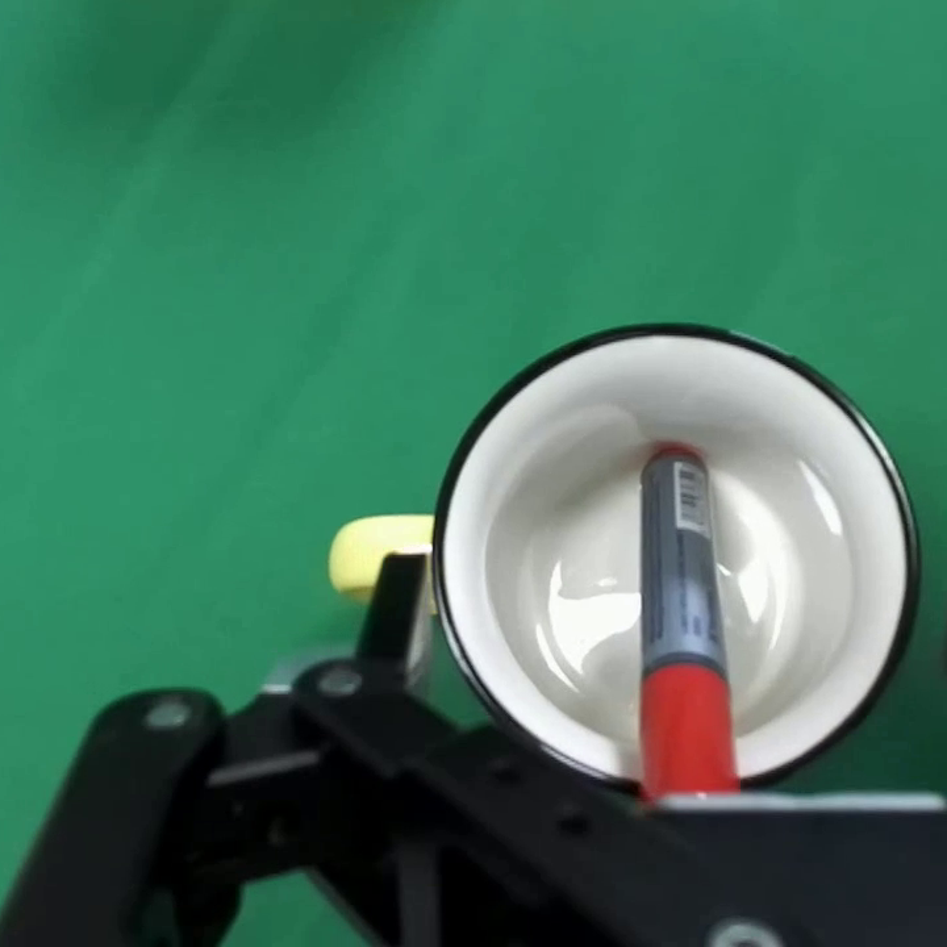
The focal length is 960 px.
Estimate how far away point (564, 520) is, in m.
0.222
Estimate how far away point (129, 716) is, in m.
0.107
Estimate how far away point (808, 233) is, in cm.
29.3
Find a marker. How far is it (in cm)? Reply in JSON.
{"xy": [687, 741], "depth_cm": 17.0}
